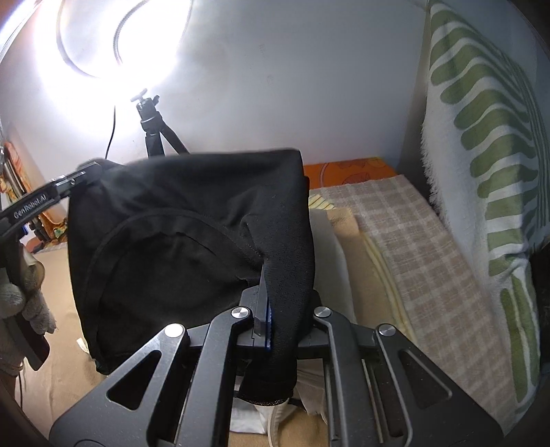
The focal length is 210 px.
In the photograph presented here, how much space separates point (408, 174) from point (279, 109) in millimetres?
321

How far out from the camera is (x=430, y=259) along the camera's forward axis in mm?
234

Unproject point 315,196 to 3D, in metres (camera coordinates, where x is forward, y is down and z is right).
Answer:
(0.337, -0.033, 0.065)

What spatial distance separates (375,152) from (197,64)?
15.42 inches

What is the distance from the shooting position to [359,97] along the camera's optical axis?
1.044 ft

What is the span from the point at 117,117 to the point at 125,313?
30.2 cm

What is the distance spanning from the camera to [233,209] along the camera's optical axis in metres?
0.182

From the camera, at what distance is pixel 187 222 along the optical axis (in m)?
0.177

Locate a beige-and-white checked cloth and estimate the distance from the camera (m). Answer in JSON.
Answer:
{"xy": [406, 234], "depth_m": 0.269}

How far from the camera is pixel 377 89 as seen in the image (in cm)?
30.7

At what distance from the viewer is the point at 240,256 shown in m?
0.159

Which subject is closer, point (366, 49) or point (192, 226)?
point (192, 226)

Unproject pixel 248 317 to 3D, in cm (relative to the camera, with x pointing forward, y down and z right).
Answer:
(7.4, 3.8, -1.0)

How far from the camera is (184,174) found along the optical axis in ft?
0.580

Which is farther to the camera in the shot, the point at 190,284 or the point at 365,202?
the point at 365,202

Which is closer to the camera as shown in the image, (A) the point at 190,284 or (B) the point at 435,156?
(A) the point at 190,284

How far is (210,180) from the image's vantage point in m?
0.183

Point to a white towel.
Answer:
[481,144]

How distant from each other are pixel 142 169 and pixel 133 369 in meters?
0.173
